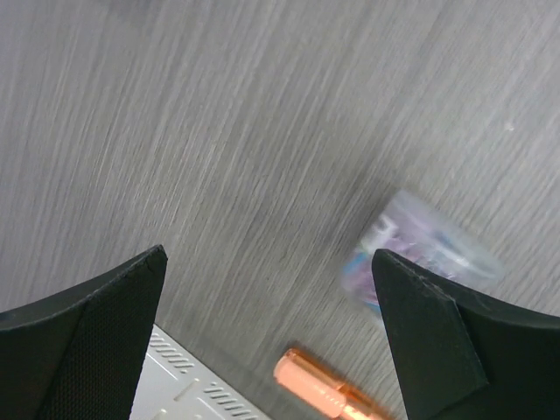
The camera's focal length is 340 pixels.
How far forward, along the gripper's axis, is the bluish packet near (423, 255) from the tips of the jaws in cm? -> 2.5 centimetres
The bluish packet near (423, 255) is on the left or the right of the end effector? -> right
